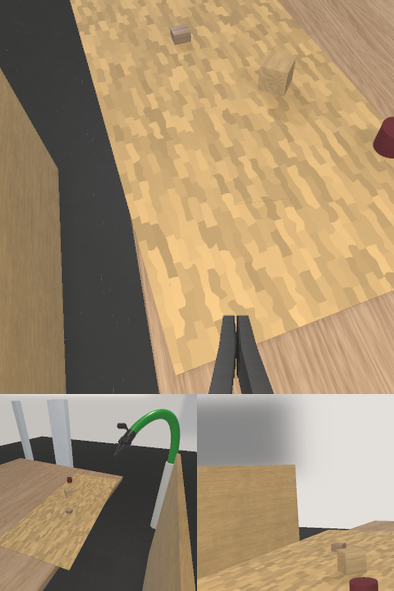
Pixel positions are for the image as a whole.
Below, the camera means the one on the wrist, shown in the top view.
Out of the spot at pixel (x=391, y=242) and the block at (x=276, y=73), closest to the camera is the spot at pixel (x=391, y=242).
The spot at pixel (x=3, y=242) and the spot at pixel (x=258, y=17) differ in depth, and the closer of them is the spot at pixel (x=258, y=17).
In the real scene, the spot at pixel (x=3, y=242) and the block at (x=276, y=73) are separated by sixty-five centimetres, point to point.
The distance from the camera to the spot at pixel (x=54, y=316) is ninety-eight centimetres.
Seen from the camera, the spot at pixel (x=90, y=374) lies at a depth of ninety-six centimetres.
